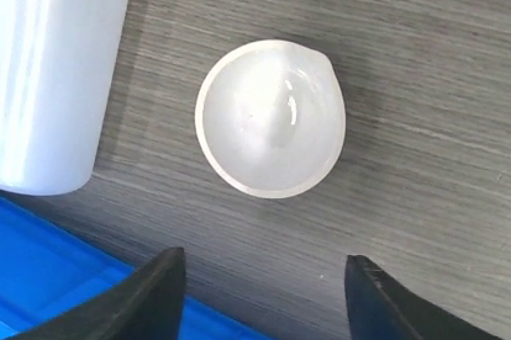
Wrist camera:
Query: For a two-finger grasp, how wide is the small white round dish located at 272,121?
a) 64 millimeters b) 8 millimeters c) 32 millimeters d) 16 millimeters
Result: a)
Query: What's the depth of the small white round dish located at 272,121 in this frame?
a) 106 millimeters b) 208 millimeters
Result: b)
